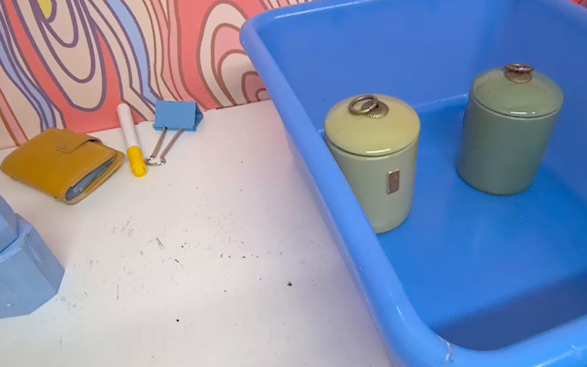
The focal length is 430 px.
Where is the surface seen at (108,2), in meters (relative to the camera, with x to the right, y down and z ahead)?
(-0.199, -0.181, 0.536)

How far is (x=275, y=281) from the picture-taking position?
1.178 ft

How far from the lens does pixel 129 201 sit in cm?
46.0

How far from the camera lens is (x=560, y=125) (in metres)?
0.42

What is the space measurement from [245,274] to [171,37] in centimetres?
32.2

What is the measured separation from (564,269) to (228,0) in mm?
461

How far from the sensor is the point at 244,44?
1.319ft

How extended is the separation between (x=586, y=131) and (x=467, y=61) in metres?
0.17

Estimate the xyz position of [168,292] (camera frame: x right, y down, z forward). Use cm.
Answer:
(-10.2, 8.7, 36.4)

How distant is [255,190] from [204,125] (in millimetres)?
142

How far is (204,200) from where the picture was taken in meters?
0.45

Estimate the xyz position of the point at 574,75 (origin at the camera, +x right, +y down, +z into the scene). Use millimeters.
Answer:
(270, -96, 400)

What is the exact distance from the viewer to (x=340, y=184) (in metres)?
0.24

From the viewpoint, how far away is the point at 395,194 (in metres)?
0.35

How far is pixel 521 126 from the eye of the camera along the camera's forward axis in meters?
0.36

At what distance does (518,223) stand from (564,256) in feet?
0.16

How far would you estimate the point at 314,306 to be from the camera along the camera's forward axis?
1.097ft

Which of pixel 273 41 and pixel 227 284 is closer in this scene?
pixel 227 284

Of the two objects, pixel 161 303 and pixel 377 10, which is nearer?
pixel 161 303

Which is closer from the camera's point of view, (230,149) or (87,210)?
(87,210)

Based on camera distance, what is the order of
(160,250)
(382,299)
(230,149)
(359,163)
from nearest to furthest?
(382,299)
(359,163)
(160,250)
(230,149)

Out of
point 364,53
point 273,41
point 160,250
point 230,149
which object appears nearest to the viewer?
point 160,250

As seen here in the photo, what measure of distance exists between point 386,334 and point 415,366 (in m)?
0.02
